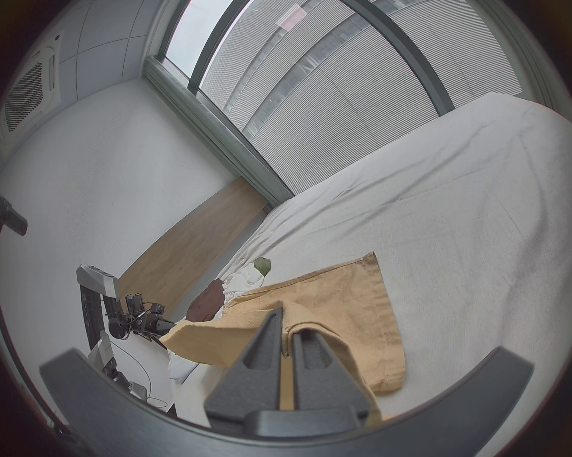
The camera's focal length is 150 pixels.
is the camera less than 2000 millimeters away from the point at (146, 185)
Yes.
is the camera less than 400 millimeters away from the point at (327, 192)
No.
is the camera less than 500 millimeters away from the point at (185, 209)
No.
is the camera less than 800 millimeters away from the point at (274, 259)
Yes.
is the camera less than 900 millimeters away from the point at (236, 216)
No.
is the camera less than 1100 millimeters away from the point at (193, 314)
Yes.
